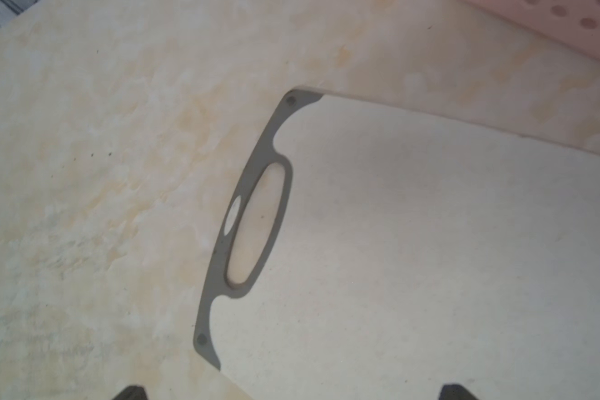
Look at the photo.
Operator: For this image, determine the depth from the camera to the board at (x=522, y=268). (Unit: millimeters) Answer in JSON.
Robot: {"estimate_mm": 169}
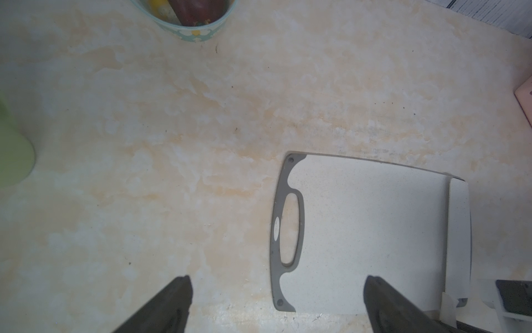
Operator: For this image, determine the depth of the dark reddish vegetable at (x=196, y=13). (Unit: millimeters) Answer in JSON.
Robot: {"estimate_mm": 197}
